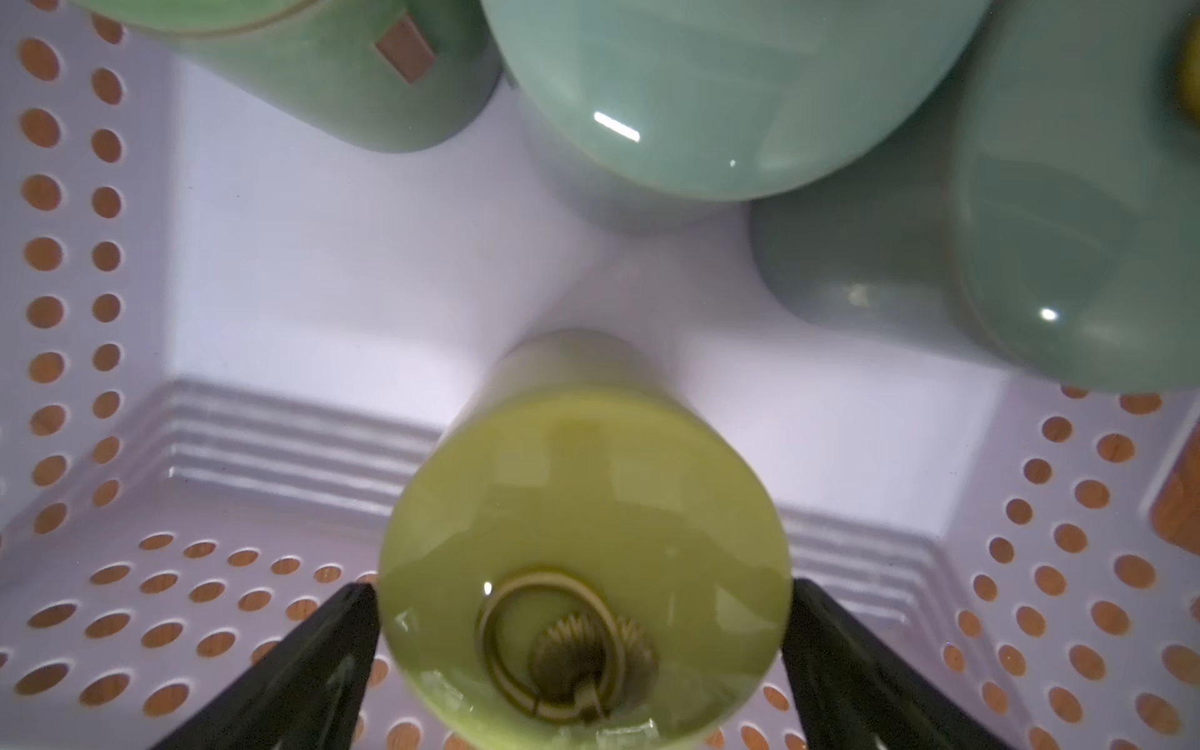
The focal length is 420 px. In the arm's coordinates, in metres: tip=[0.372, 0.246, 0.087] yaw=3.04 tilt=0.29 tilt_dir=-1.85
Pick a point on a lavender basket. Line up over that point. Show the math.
Lavender basket: at (260, 447)
Going straight down, the gripper lands at: (582, 608)
Gap right in the picture ≈ -0.119 m
Gap up in the picture ≈ 0.009 m
Picture right, in the arm's axes = (cos(yaw), sin(yaw)) = (cos(3.04), sin(3.04)) = (-0.995, 0.101)
Picture up, in the arm's axes = (-sin(yaw), cos(yaw)) = (-0.101, -0.995)
Move = gap right · picture right + gap up · picture up = -0.119 · (-0.995, 0.101) + 0.009 · (-0.101, -0.995) = (0.117, -0.021) m
Target = tip + move = (0.372, 0.246) + (0.117, -0.021) = (0.489, 0.225) m
Distance to move = √(0.117² + (-0.021)²) = 0.119 m
Already lined up (within 0.02 m)? 0.119 ≥ 0.02, so no
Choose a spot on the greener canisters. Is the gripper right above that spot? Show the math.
Greener canisters: at (714, 97)
Going straight down, the gripper lands at: (582, 608)
Gap right in the picture ≈ 0.017 m
Gap up in the picture ≈ 0.091 m
Picture right, in the arm's axes = (cos(yaw), sin(yaw)) = (cos(3.04), sin(3.04)) = (-0.995, 0.101)
Picture up, in the arm's axes = (-sin(yaw), cos(yaw)) = (-0.101, -0.995)
Move = gap right · picture right + gap up · picture up = 0.017 · (-0.995, 0.101) + 0.091 · (-0.101, -0.995) = (-0.026, -0.089) m
Target = tip + move = (0.372, 0.246) + (-0.026, -0.089) = (0.346, 0.157) m
Distance to move = √((-0.026)² + (-0.089)²) = 0.093 m
Lined up (within 0.02 m)? 0.093 ≥ 0.02, so no
